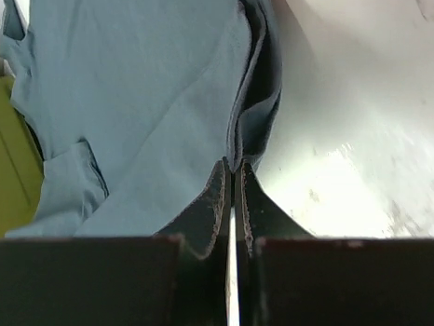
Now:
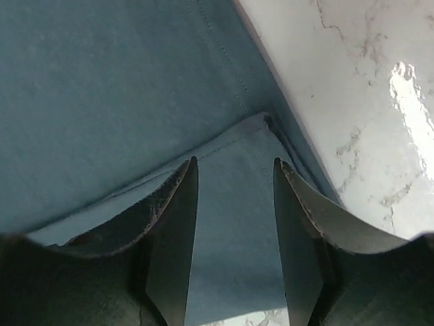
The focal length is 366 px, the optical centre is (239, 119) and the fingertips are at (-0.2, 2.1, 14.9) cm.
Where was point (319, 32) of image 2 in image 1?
[421, 26]
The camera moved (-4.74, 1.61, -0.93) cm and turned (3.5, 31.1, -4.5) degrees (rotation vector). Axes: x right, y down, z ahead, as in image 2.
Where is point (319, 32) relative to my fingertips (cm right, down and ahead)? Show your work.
Match in image 1: (421, 26)
Lens distortion: small
Corrected for the turn = (421, 26) rotated by (-3.5, -31.1, 4.5) degrees = (213, 64)
Parallax in x = 213 − 319 = -106 px
Pixels from centre = 213 − 239 = -26 px
Depth = (focal length × move right − pixels from centre × move ahead) ÷ parallax = (366 × (-4.74) − (-26) × (-0.93)) ÷ (-106) = (-1734.84 − 24.18) ÷ (-106) = -1759.02 ÷ (-106) = 16.6 cm
Right of the camera = (x − centre x) × depth ÷ focal length = (319 − 239) × 16.6 ÷ 366 = 3.6 cm
Down from the camera = (y − centre y) × depth ÷ focal length = (32 − 119) × 16.6 ÷ 366 = -3.9 cm
From the fingertips = (right, down, depth) − fingertips = (3.6, -3.9, 16.6) − (-0.2, 2.1, 14.9) = (3.8, -6.0, 1.7) cm
Is that point where the fingertips would close? no
